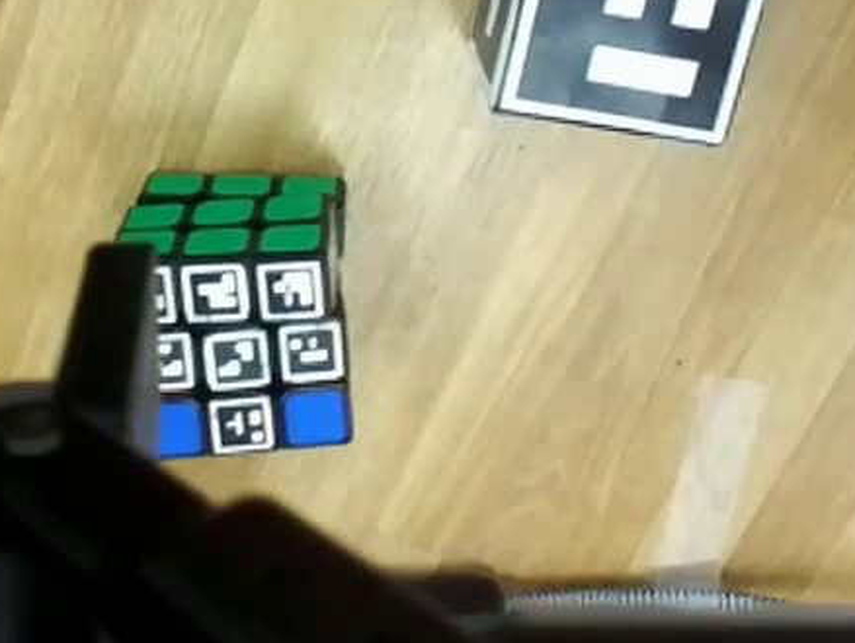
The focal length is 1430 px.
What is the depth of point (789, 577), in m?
0.44
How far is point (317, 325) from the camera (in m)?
0.35
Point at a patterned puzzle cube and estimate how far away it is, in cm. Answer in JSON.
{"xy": [246, 229], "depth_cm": 35.8}
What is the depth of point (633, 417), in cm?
42.2
